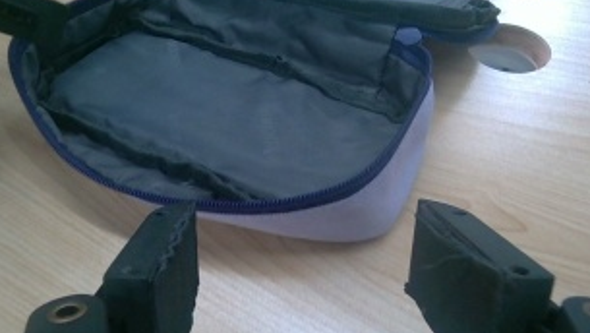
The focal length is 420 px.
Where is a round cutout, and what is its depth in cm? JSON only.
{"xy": [513, 53], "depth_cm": 27.1}
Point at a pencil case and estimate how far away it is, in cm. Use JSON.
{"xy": [227, 93], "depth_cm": 24.1}
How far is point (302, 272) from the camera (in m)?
0.18
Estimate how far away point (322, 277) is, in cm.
18.3
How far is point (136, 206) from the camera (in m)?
0.21
